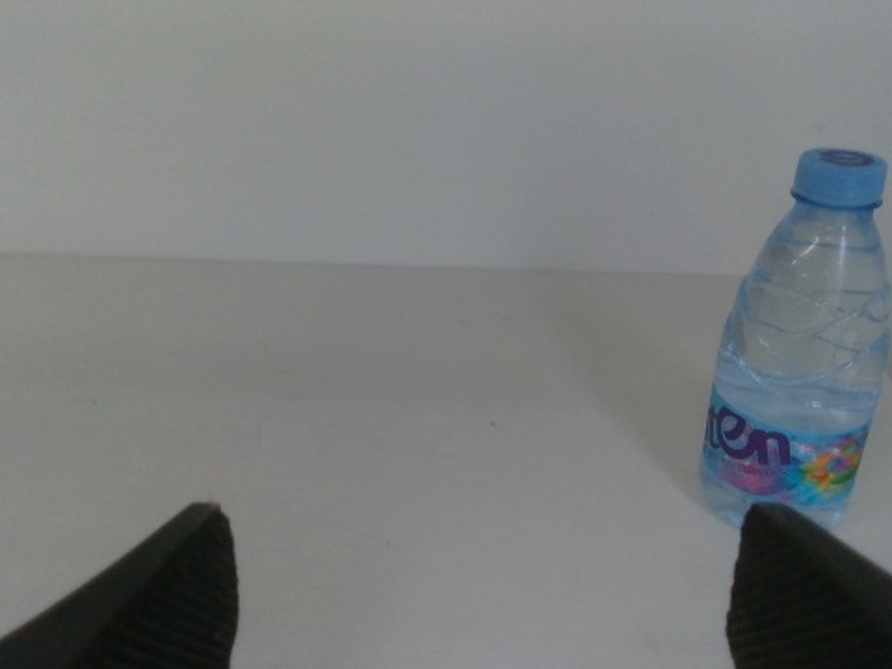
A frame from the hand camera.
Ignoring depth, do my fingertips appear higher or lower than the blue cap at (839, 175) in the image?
lower

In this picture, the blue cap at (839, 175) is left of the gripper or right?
right

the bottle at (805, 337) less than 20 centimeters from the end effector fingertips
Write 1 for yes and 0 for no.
0

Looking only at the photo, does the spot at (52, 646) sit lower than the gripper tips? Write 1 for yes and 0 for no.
1

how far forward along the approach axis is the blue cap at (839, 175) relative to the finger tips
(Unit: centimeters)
about 20.6 centimeters

